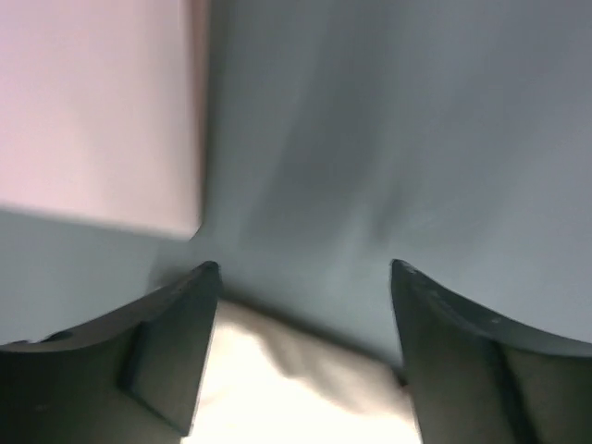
Give me the range from the camera to the beige cloth at 296,379. Reply in plain English.
Estimated at 18.9 cm.
Give me the range from the camera to the spot at 548,113. Reply in plain English.
Estimated at 13.1 cm.
Give me the range from the camera to the spot at 293,278. Reply in plain English.
Estimated at 17.3 cm.
Give me the range from the camera to the spot at 290,277. Reply in plain English.
Estimated at 17.2 cm.
